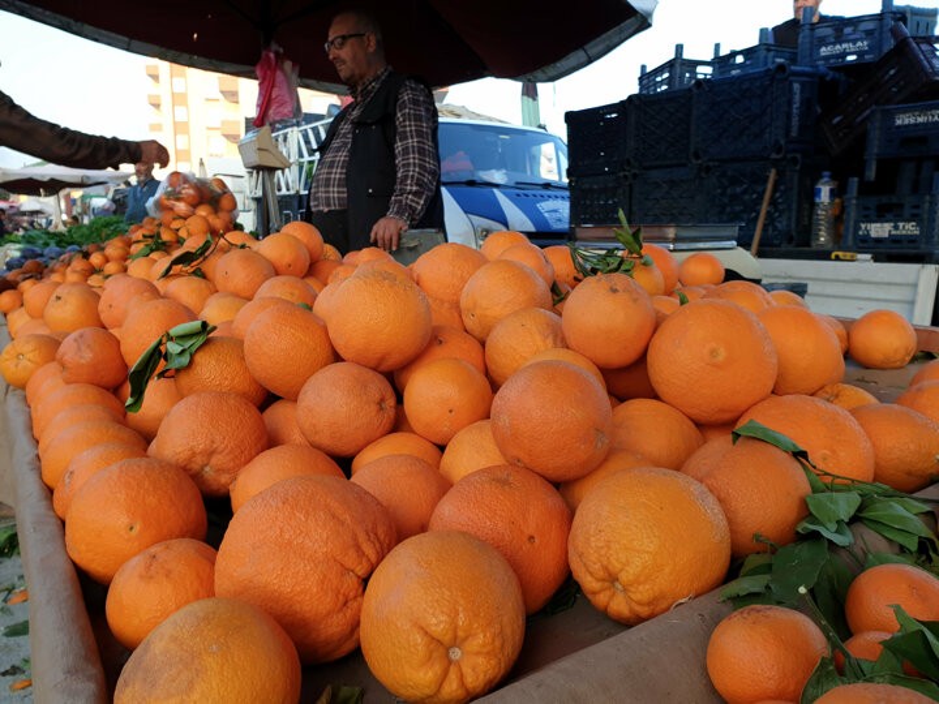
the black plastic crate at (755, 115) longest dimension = 0.54 m
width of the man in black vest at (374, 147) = 0.42 m
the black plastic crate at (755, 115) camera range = 3.38 m
